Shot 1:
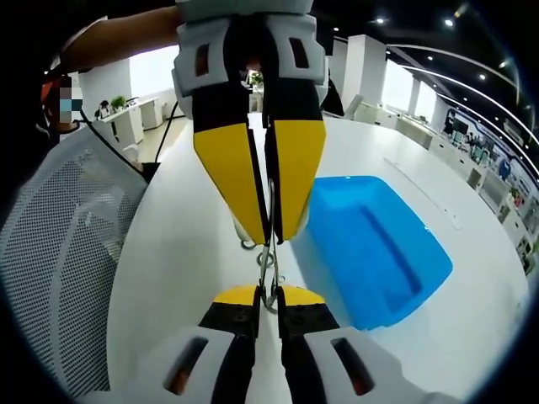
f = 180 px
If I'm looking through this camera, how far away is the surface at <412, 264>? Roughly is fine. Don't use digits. Fifteen centimetres.
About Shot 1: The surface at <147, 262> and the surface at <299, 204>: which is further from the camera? The surface at <147, 262>.
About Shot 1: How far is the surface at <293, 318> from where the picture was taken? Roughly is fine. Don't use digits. Seven centimetres.
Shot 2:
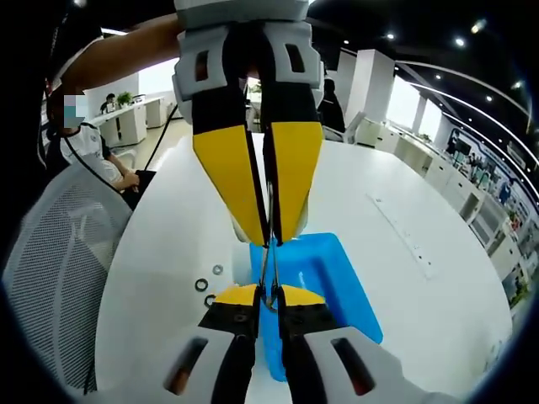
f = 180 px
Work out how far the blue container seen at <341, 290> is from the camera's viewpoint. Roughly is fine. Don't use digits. Twenty centimetres.
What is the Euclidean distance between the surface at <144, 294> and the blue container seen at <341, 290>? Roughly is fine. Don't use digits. Twenty-six centimetres.
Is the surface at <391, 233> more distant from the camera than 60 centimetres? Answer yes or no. No.
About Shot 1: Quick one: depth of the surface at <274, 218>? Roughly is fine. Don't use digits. Seven centimetres.
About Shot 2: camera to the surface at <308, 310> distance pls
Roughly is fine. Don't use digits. Seven centimetres.
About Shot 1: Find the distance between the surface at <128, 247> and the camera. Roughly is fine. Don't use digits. Sixteen centimetres.
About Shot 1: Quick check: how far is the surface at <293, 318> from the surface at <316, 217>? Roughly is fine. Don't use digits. Thirteen centimetres.
